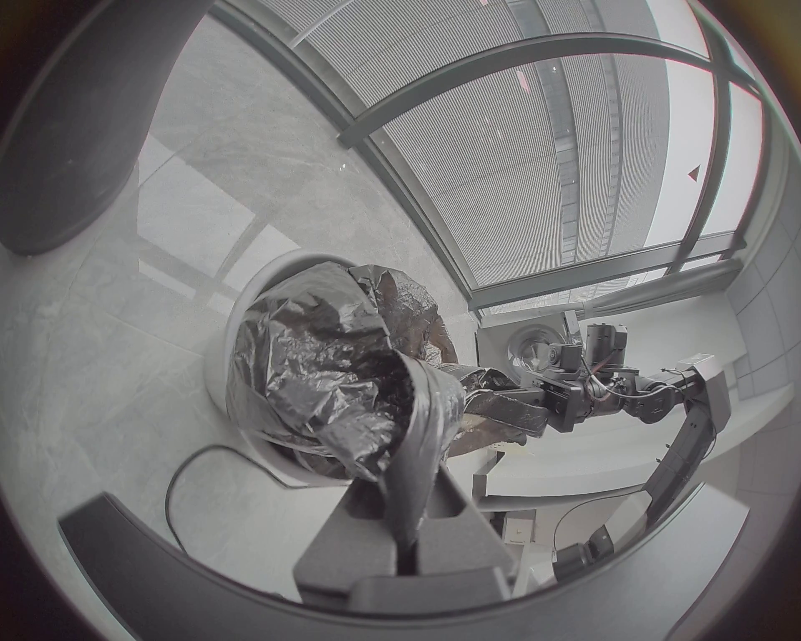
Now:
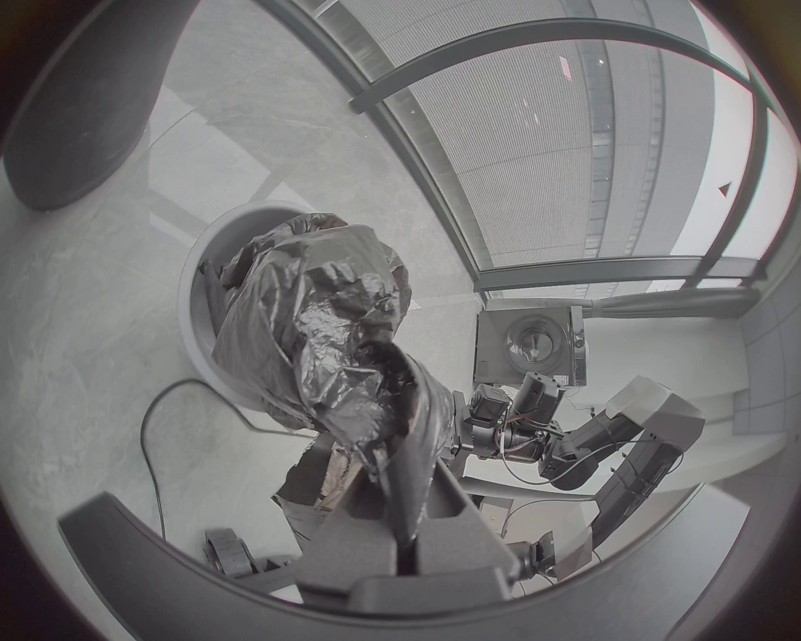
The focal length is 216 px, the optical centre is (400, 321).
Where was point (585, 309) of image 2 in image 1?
[578, 312]
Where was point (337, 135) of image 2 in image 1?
[331, 172]
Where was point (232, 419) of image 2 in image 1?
[264, 481]
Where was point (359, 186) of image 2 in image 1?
[357, 222]
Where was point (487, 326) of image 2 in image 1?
[485, 343]
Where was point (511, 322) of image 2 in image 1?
[509, 336]
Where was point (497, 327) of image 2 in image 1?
[496, 343]
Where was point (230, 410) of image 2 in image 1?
[261, 472]
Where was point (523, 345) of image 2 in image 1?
[524, 356]
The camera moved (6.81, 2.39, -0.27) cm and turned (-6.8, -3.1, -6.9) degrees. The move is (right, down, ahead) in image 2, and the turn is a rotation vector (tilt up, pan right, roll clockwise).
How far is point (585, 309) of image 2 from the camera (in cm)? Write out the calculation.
Match in image 1: (578, 312)
Lens distortion: too large to triangulate
Depth by eye: about 130.5 cm
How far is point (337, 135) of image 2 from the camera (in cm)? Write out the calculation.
Match in image 1: (331, 172)
Lens distortion: too large to triangulate
Depth by eye: about 49.9 cm
